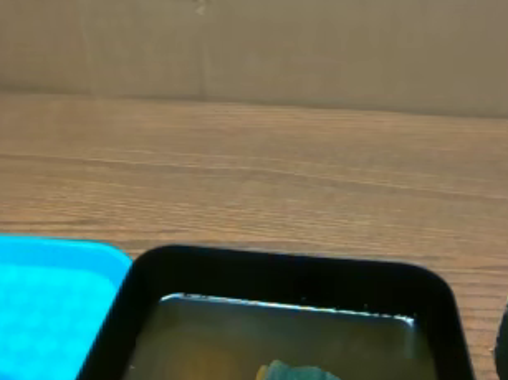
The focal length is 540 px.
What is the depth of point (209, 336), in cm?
32.2
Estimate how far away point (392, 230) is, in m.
0.406
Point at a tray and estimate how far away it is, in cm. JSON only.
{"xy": [220, 309], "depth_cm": 34.0}
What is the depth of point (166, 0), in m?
0.599
